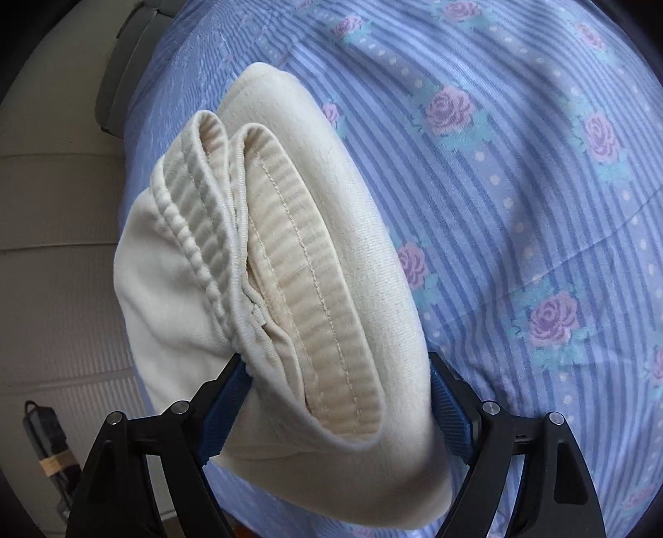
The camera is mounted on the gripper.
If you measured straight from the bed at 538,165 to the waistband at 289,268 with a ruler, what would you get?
~0.101 metres
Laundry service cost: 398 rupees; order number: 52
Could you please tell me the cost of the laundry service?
The laundry service costs 398 rupees.
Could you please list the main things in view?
Folded cream garment, floral striped fabric, gripper jaws, beige padded surface, black object with a tan band
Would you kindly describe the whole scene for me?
A folded cream-coloured garment with stitched edges lies on blue striped fabric printed with pink roses. Two black gripper jaws with dark blue pads are on either side of it. On the left there is a beige padded surface, with a small black object wrapped in a tan band near the lower corner.
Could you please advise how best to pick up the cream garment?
Grip the folded layers together, gently
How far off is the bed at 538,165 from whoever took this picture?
~0.058 metres
